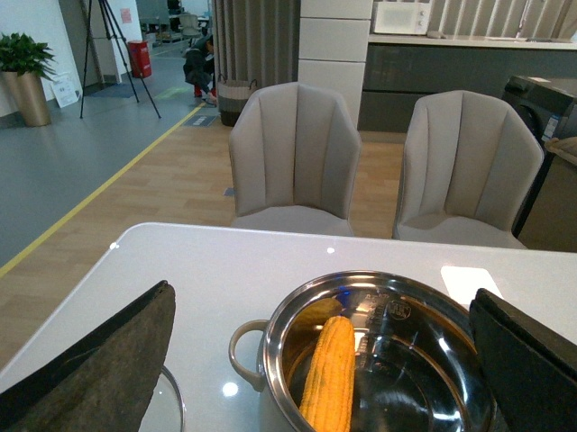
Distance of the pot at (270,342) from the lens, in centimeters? 37 cm
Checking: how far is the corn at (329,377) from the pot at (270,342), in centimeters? 7 cm
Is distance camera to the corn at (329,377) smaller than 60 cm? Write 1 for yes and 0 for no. 1
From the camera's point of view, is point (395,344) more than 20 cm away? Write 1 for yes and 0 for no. 1
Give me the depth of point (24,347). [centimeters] 52 cm
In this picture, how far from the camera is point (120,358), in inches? 3 in
